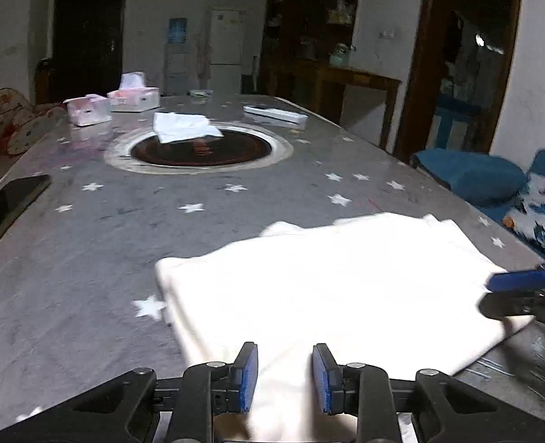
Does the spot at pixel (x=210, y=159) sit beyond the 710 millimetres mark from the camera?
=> no
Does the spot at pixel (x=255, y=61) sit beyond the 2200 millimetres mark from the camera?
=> yes
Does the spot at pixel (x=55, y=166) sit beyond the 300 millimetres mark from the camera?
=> yes
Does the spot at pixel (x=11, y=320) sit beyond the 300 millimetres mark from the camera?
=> no
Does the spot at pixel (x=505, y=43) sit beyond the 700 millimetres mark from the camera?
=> yes
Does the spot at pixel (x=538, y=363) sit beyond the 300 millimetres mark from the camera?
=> no
